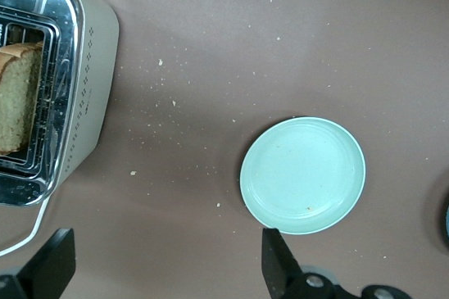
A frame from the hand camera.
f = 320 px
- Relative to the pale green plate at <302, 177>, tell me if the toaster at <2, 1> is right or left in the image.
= left
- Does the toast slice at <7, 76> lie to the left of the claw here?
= Yep
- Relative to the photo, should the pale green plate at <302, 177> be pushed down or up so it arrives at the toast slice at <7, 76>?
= up
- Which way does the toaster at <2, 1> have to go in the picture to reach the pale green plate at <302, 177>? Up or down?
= down
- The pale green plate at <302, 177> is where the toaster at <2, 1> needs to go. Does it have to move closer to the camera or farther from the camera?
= farther
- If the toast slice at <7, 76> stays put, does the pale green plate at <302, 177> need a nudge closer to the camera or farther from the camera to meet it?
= closer
